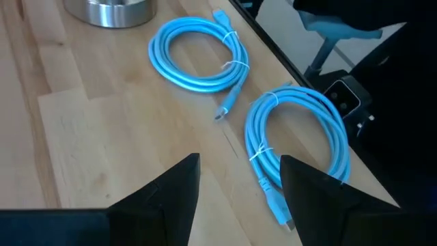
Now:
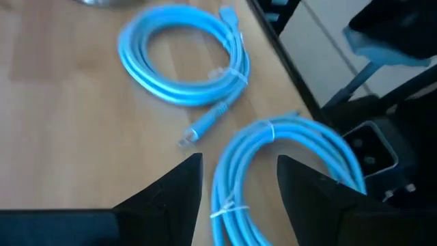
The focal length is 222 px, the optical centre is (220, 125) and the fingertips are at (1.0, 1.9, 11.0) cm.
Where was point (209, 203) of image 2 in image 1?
[246, 153]
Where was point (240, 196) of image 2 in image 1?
[266, 142]
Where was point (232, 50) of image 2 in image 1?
[231, 45]
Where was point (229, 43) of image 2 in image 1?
[228, 40]
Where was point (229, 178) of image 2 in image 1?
[256, 132]
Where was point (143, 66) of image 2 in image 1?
[173, 68]
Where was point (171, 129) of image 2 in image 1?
[205, 112]
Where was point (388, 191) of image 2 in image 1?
[358, 124]
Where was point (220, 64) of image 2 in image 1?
[224, 57]
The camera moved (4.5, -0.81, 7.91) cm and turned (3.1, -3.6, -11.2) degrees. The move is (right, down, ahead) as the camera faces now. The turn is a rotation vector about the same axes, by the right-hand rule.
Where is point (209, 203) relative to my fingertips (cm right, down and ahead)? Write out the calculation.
Match in image 1: (246, 153)
Lens distortion: small
Without the rotation = (246, 153) rotated by (-3.1, 3.6, 11.2) degrees = (253, 172)
Disparity in x = 253 - 209 = 44 px
Pixels from centre = 253 - 220 = 33 px
Depth = (focal length × move right - pixels from centre × move ahead) / disparity = (222 × 4.5 - 33 × 7.91) / 44 = (999 - 261.03) / 44 = 737.97 / 44 = 16.8 cm
Right of the camera = (x - centre x) × depth / focal length = (209 - 220) × 16.8 / 222 = -0.8 cm
Down from the camera = (y - centre y) × depth / focal length = (203 - 125) × 16.8 / 222 = 5.9 cm
Offset = (right, down, depth) - fingertips = (-0.8, 5.9, 16.8) - (1.0, 1.9, 11.0) = (-1.8, 4.0, 5.8) cm
Would the fingertips close on that exact spot? no
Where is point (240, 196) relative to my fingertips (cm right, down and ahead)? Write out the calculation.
Match in image 1: (266, 142)
Lens distortion: small
Without the rotation = (266, 142) rotated by (-3.1, 3.6, 11.2) degrees = (276, 165)
Disparity in x = 276 - 240 = 36 px
Pixels from centre = 276 - 220 = 56 px
Depth = (focal length × move right - pixels from centre × move ahead) / disparity = (222 × 4.5 - 56 × 7.91) / 36 = (999 - 442.96) / 36 = 556.04 / 36 = 15.4 cm
Right of the camera = (x - centre x) × depth / focal length = (240 - 220) × 15.4 / 222 = 1.4 cm
Down from the camera = (y - centre y) × depth / focal length = (196 - 125) × 15.4 / 222 = 4.9 cm
Offset = (right, down, depth) - fingertips = (1.4, 4.9, 15.4) - (1.0, 1.9, 11.0) = (0.4, 3.0, 4.4) cm
Would the fingertips close on that exact spot? no
